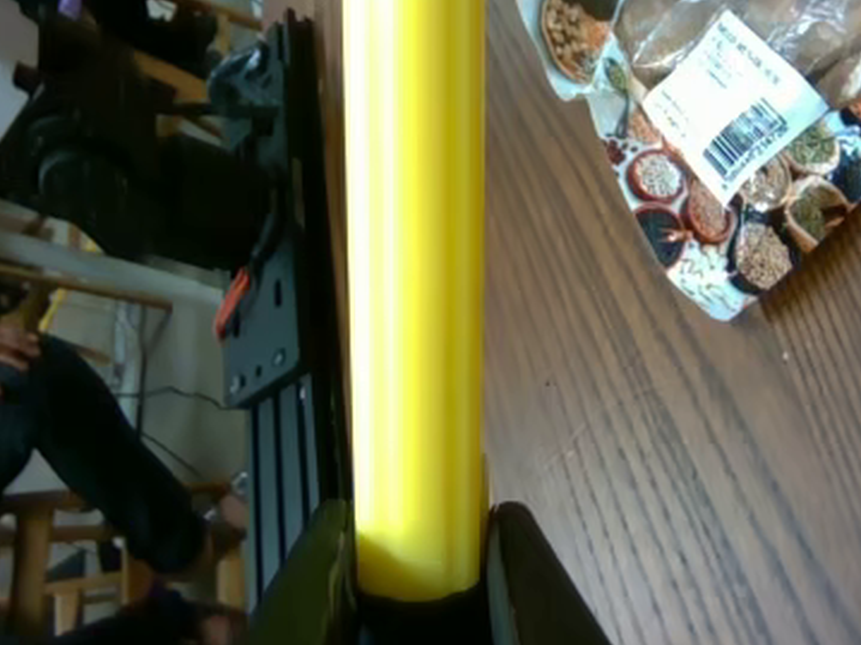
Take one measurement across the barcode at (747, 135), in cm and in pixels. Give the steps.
True size ≈ 2.2 cm
Endpoints: (714, 165), (775, 112)
Size in the image = √((775 - 714)² + (165 - 112)²) = 81 px
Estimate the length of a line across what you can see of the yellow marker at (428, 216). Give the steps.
True size ≈ 1.3 cm
Endpoints: (348, 216), (483, 216)
Size in the image = 483 - 348 = 135 px
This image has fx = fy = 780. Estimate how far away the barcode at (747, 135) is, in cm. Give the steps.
Distance = focal length · true size / size in the image = 780 · 2.2 / 81 = 21.2 cm
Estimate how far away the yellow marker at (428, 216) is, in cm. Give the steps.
Distance = focal length · true size / size in the image = 780 · 1.3 / 135 = 7.5 cm
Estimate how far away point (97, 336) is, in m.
2.802
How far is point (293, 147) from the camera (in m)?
0.439
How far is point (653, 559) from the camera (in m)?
0.240
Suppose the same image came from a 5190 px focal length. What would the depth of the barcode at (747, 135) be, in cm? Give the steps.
Distance = focal length · true size / size in the image = 5190 · 2.2 / 81 = 141.0 cm
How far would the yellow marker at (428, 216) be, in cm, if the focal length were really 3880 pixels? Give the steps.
Distance = focal length · true size / size in the image = 3880 · 1.3 / 135 = 37.4 cm
